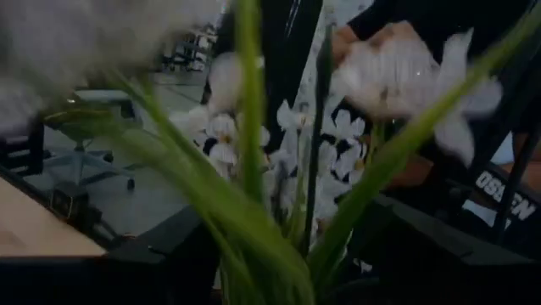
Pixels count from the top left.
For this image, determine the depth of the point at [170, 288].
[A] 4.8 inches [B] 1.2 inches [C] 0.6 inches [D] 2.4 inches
D
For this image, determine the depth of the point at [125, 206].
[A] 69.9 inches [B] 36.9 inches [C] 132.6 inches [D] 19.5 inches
A
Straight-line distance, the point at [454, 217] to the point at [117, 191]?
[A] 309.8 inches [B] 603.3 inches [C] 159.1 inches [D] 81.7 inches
D
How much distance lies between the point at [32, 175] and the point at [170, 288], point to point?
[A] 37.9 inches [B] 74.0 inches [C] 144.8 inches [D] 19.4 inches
A
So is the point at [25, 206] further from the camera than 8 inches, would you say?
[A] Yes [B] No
A
